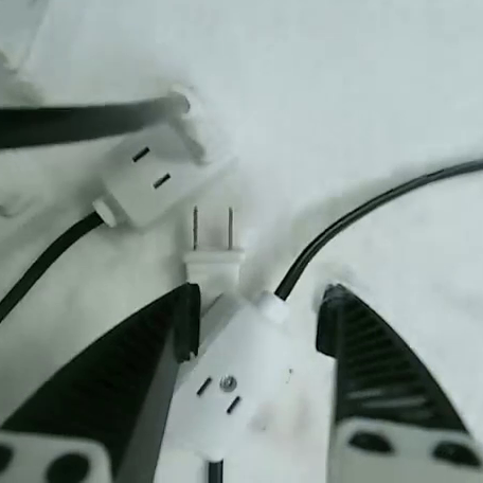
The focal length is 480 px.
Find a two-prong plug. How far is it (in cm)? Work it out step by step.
Pixel: (213, 270)
Edge pixels: (183, 258), (243, 260)
Apparent size = √((243 − 183)² + (260 − 258)²) = 60 px
Real size ≈ 2.2 cm
Distance = focal length × real size ÷ apparent size = 480 × 2.2 ÷ 60 = 17.6 cm
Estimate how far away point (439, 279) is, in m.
0.180
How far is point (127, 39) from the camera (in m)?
0.192
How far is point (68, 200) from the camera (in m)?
0.189
